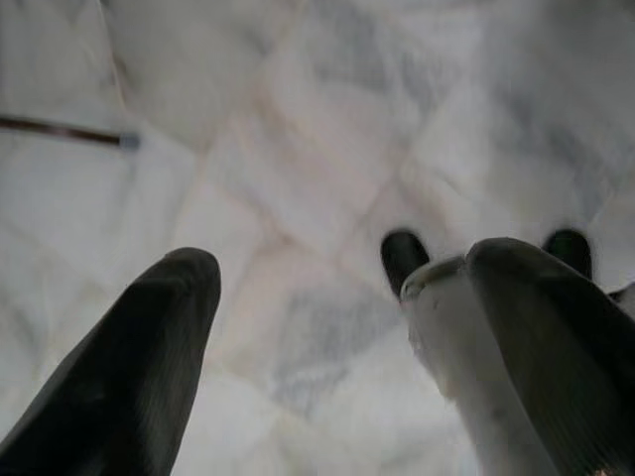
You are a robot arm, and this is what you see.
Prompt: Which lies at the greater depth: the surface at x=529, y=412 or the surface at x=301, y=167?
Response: The surface at x=301, y=167.

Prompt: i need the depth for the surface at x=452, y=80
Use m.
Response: 0.589 meters.

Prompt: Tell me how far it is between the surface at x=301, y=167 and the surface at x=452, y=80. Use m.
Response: 0.259 meters.

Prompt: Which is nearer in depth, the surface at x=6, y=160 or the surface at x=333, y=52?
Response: The surface at x=333, y=52.

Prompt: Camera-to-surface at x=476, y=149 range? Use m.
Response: 0.591 meters.

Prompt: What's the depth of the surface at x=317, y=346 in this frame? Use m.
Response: 0.643 meters.

